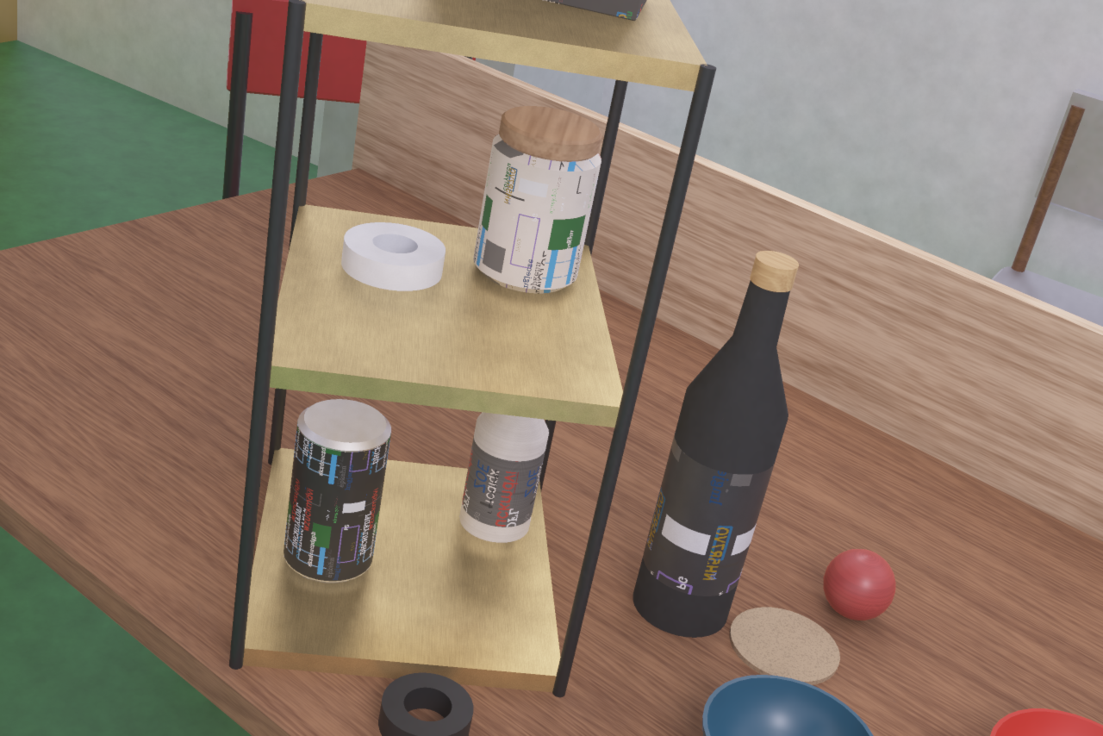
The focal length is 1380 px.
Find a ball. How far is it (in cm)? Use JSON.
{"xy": [859, 584], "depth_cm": 107.9}
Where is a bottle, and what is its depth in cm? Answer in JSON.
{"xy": [719, 467], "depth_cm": 98.3}
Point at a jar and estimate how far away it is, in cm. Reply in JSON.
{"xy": [538, 199], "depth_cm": 94.4}
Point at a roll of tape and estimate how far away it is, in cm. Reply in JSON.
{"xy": [393, 256], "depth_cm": 95.2}
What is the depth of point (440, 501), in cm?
112.7
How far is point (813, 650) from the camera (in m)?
1.062
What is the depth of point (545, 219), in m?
0.951
